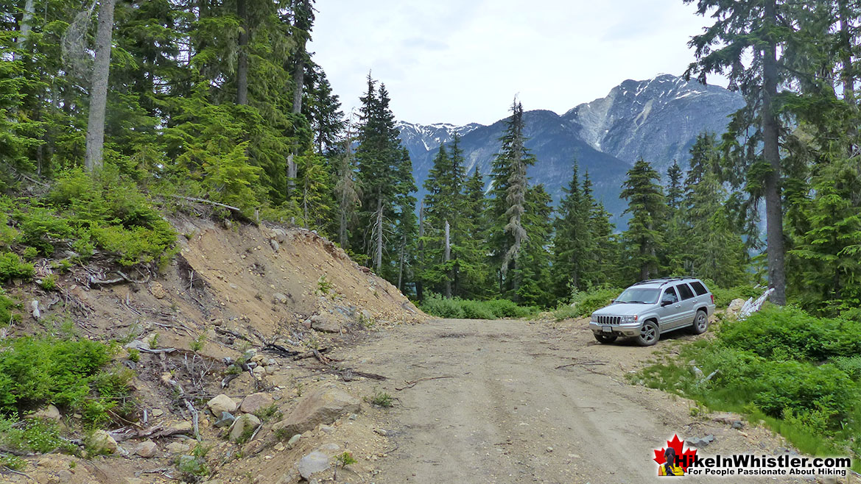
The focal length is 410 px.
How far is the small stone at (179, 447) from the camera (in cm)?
544.5
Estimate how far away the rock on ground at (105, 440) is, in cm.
496.1
